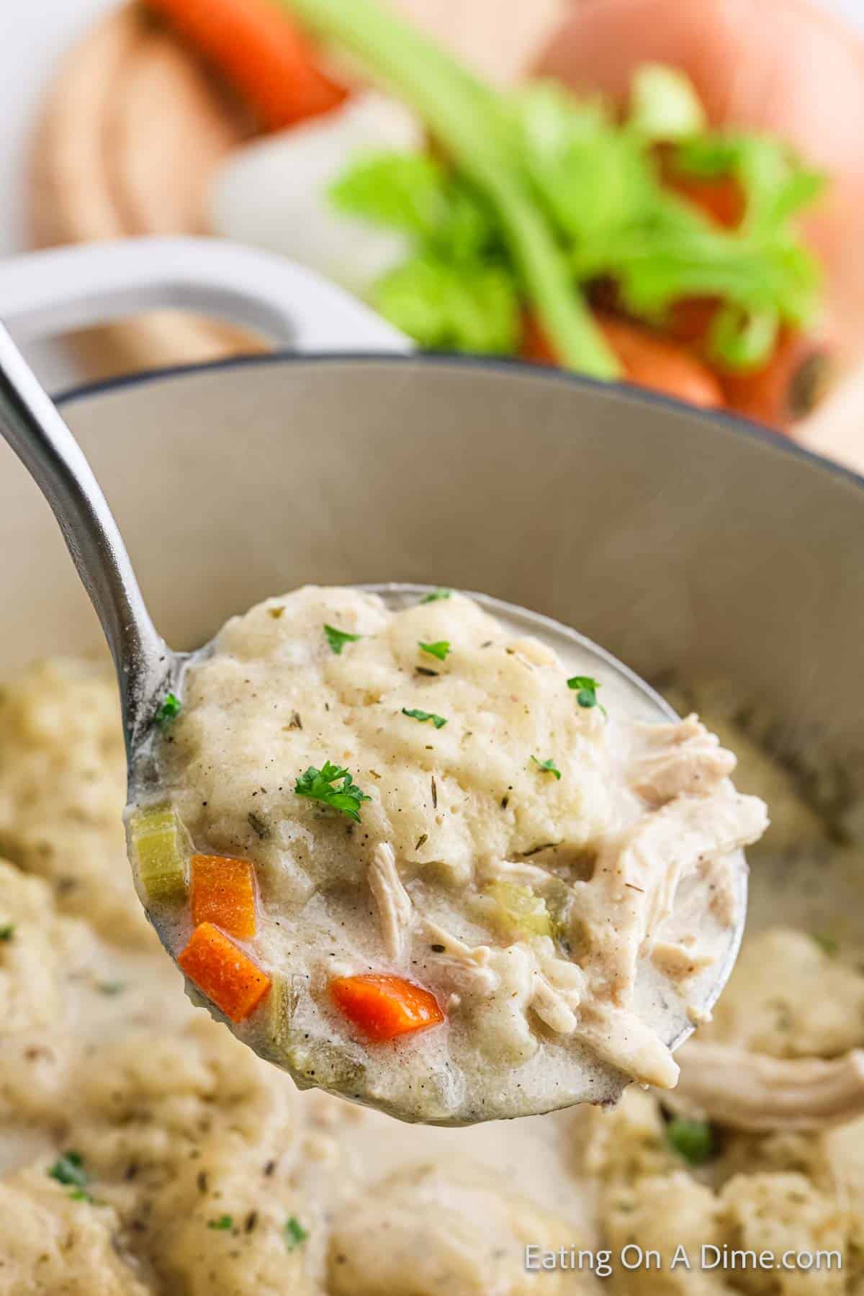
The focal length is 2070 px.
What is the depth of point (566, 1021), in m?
0.33
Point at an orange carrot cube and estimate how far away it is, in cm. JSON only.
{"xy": [385, 1004], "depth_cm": 32.2}
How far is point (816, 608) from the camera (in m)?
0.41
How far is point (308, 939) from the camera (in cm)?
33.0
